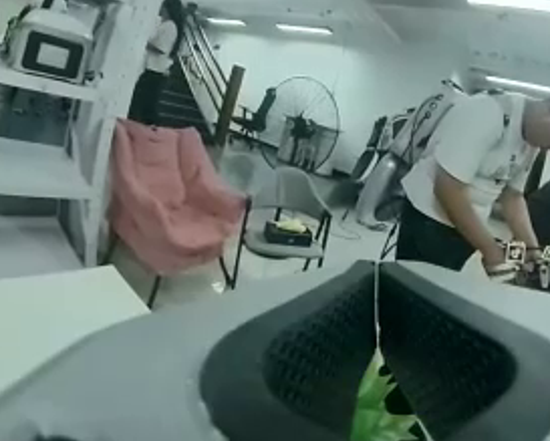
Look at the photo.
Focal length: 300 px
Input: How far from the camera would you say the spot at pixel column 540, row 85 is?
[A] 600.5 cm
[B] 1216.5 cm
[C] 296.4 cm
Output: [C]
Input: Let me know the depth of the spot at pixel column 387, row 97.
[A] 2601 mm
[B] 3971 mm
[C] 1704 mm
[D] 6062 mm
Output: [B]
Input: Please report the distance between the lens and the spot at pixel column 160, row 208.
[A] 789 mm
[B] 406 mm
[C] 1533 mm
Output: [C]
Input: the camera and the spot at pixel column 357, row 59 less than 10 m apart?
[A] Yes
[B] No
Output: [A]
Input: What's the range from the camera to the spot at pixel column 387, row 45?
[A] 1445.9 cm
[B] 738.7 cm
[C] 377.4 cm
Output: [C]
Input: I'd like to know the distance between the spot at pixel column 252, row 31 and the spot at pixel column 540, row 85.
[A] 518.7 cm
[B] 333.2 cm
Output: [A]
